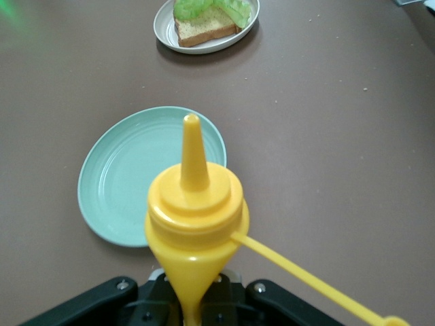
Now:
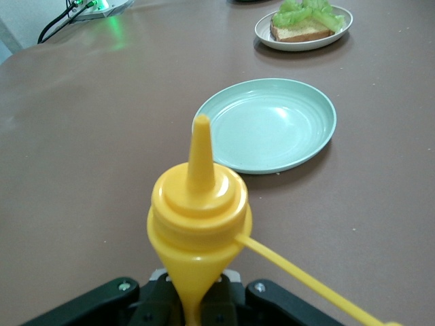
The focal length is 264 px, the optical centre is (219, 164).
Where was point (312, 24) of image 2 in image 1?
[217, 15]
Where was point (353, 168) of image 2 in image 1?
hidden
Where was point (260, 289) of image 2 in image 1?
on the gripper
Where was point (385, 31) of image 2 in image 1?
[295, 20]
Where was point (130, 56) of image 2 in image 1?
[16, 63]
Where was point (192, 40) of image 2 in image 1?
[88, 36]
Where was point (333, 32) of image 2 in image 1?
[238, 27]
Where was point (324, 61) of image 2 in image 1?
[230, 67]
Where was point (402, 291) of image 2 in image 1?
out of view
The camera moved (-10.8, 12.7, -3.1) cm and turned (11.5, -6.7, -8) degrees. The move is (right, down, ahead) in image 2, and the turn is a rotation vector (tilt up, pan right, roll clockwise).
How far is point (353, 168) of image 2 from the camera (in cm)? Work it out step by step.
In image 1: hidden, so can't triangulate
Depth ≈ 31.4 cm
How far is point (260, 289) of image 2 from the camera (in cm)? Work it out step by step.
In image 1: it moves with the camera, so can't triangulate
Depth ≈ 10.7 cm
